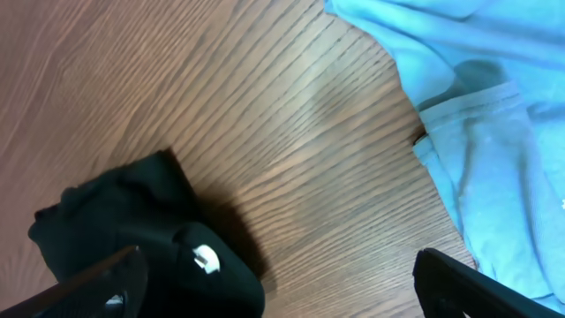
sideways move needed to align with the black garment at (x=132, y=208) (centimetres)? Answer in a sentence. For the fingers to line up with the black garment at (x=132, y=208), the hand should shift 15.1 cm left.
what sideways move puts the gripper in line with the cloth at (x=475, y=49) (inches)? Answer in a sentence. For the fingers to line up with the cloth at (x=475, y=49), the hand should shift 4.7 in right.
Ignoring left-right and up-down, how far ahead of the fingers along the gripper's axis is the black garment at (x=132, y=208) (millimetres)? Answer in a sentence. The gripper's remaining advance to be level with the black garment at (x=132, y=208) is 171 mm.
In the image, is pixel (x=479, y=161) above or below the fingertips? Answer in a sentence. In the image, pixel (x=479, y=161) is above the fingertips.
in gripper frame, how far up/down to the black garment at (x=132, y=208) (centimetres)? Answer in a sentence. The up/down move of the end effector in its own frame that lines it up with the black garment at (x=132, y=208) is 9.6 cm down.
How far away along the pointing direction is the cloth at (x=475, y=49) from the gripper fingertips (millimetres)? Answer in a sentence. The forward offset of the cloth at (x=475, y=49) from the gripper's fingertips along the gripper's axis is 116 mm.
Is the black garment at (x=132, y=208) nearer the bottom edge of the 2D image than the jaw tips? No.
